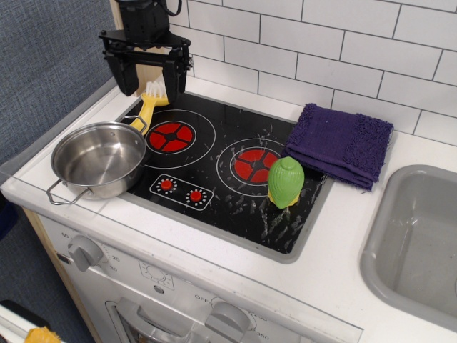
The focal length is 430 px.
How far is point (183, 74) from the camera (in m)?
0.465
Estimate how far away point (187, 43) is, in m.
0.428
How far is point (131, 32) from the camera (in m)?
0.430
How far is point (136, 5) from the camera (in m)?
0.409
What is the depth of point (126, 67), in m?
0.480
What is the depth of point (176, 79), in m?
0.444
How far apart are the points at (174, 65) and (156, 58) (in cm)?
2.6
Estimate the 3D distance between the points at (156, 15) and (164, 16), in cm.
1.8
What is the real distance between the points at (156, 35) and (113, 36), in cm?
4.8
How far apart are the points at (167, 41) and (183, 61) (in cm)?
2.5
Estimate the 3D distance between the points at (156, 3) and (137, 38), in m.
0.040
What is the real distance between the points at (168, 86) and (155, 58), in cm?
3.1
